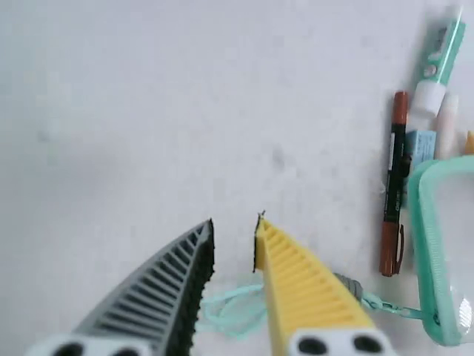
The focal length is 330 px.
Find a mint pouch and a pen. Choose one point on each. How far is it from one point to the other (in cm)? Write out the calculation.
Mint pouch: at (438, 285), depth ≈ 21.3 cm
Pen: at (389, 267), depth ≈ 24.5 cm
Offset across the image ≈ 1.8 cm
Depth offset = 24.5 − 21.3 = 3.2 cm
Total distance = √(offset across the image² + depth offset²) = √(1.8² + 3.2²) = 3.7 cm
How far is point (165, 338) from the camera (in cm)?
7.9
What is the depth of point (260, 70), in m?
0.25
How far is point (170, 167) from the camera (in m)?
0.26
